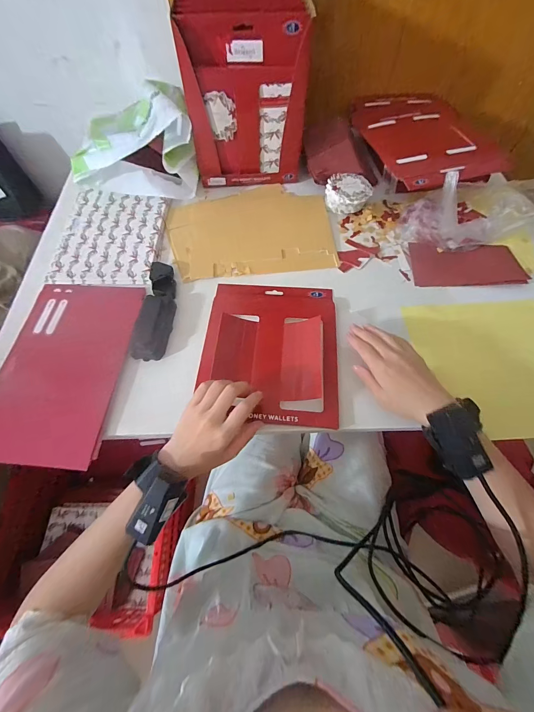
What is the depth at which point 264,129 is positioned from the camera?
1.768 ft

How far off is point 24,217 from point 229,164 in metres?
0.61

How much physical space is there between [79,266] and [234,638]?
0.57 meters

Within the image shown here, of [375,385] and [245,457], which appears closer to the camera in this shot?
[375,385]

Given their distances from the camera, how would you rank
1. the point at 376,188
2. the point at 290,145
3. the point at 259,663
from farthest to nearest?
the point at 376,188 > the point at 290,145 > the point at 259,663

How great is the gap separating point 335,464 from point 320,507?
71 millimetres

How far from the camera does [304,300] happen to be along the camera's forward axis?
0.48 m

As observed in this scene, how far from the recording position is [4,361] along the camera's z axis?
44.0 cm

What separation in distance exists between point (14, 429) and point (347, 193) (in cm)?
64.0

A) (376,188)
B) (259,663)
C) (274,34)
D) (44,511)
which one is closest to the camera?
(259,663)

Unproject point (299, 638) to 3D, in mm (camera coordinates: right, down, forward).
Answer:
(24, 214, 225)

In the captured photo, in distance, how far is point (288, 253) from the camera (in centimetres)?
53.3

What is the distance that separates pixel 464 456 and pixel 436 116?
0.69m

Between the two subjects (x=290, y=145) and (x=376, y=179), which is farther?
(x=376, y=179)

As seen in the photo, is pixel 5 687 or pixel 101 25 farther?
pixel 101 25

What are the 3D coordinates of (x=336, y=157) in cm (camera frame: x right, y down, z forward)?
(13.5, -38.4, 57.4)

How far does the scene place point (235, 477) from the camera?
48.2 centimetres

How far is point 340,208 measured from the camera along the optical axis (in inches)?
22.38

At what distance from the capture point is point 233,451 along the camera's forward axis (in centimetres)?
35.7

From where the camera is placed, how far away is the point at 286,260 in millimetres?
526

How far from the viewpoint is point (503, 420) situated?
0.44 m

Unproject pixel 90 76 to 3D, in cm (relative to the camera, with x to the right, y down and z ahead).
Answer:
(-39.1, -62.0, 65.6)

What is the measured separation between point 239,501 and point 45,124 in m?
0.99
